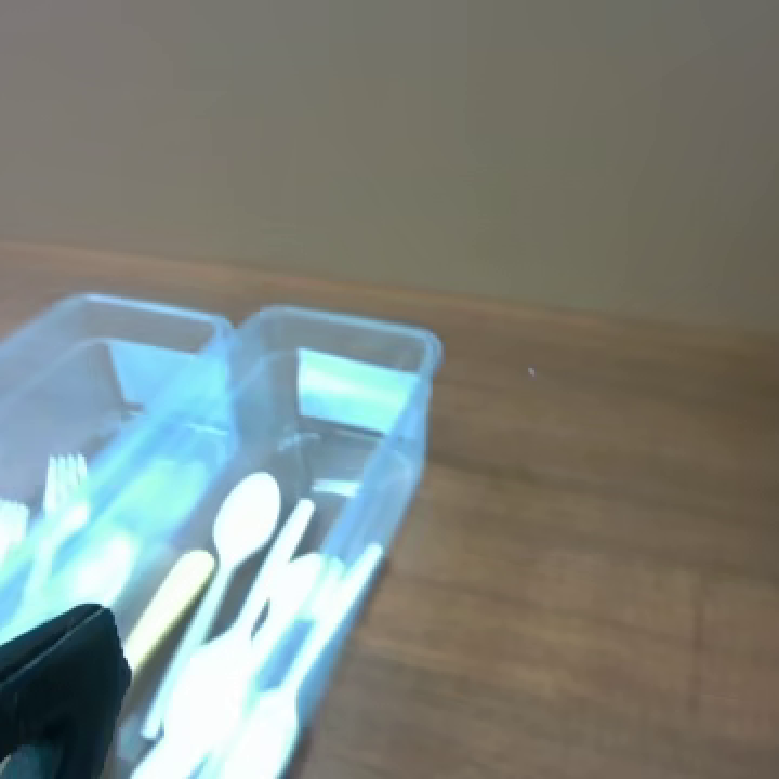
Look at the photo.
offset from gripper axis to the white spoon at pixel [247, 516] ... Left: 14 cm, down: 19 cm
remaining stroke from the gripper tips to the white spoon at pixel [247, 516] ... 30 cm
